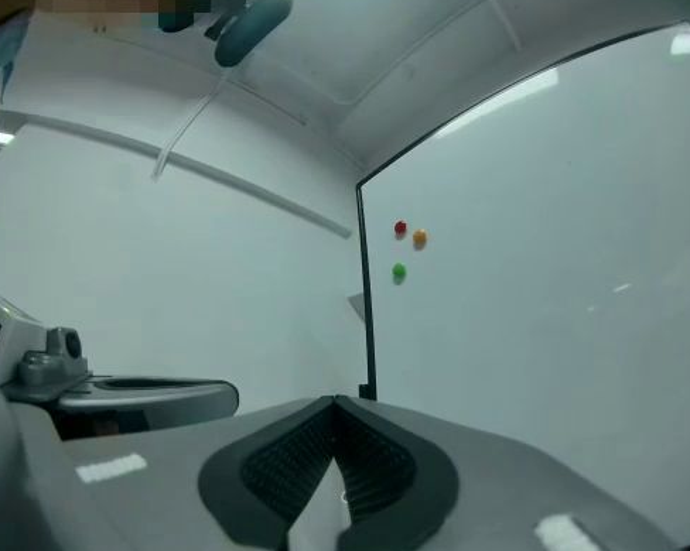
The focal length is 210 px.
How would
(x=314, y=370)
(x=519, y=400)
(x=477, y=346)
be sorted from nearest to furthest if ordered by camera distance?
(x=519, y=400), (x=477, y=346), (x=314, y=370)

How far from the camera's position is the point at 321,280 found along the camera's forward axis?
1236 millimetres

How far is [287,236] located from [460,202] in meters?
0.99

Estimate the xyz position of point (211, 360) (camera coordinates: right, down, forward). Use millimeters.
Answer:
(-527, 328, 715)

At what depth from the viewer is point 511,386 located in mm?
223

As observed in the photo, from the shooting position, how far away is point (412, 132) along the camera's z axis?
1.54 m

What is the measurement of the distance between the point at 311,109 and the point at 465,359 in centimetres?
218.7

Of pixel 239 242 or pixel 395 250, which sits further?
pixel 239 242

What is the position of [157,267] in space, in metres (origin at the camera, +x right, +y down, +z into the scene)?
(-0.760, -0.046, 0.705)

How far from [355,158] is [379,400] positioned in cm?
200.3

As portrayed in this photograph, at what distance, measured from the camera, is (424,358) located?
0.33m

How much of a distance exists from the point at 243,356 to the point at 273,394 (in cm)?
21.1

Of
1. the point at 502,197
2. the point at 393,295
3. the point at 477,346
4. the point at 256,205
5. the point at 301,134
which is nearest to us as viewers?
the point at 477,346

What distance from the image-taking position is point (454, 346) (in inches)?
11.93

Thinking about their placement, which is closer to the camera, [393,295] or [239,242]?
[393,295]

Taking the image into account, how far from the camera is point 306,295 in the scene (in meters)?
1.12

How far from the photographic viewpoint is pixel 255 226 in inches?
42.56

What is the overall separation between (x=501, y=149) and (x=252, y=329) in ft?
3.33

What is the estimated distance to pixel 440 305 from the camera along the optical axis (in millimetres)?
344

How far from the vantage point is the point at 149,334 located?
603 millimetres

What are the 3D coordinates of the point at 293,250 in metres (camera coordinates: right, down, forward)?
(-0.290, -0.142, 1.184)

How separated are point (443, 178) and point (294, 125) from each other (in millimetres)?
1635

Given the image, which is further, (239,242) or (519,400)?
(239,242)
